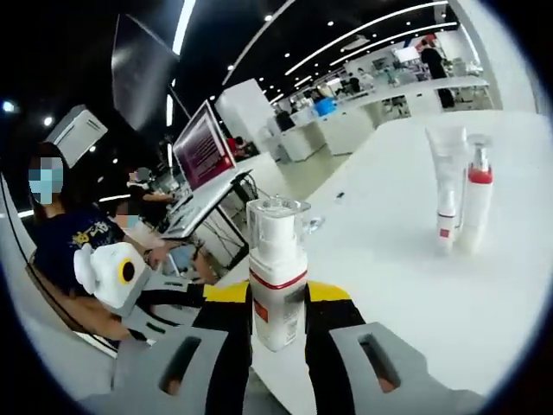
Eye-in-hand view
Measured in 3D, the distance from point (x=187, y=115) to point (x=322, y=125) is 2651 mm.
Taking depth into account, point (x=221, y=110) and point (x=372, y=188) are 5102 mm apart.
Seen from the camera, of point (x=322, y=125) and point (x=187, y=115) the further one is point (x=322, y=125).
Point (x=353, y=267) is at a depth of 283 mm.
Point (x=332, y=110) and point (x=372, y=188) differ in depth, and the closer of them is point (x=372, y=188).
The estimated depth of point (x=221, y=110) from the camera is 4449 mm.
The photo places point (x=346, y=316) at a depth of 68 mm.
